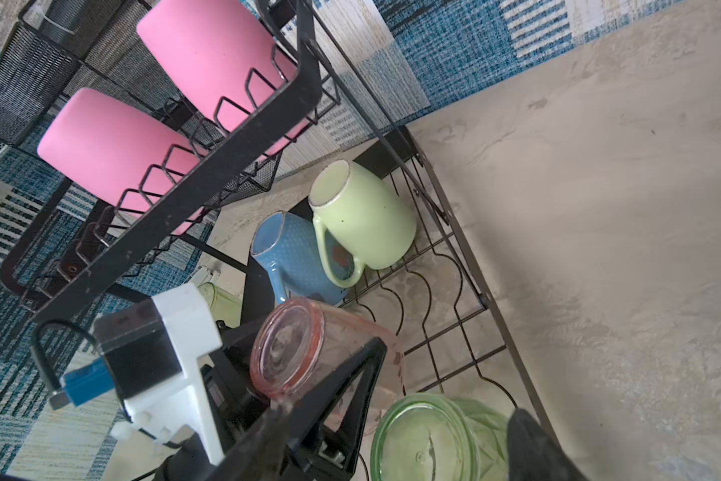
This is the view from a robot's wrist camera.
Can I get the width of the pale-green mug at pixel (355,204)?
9.4 cm
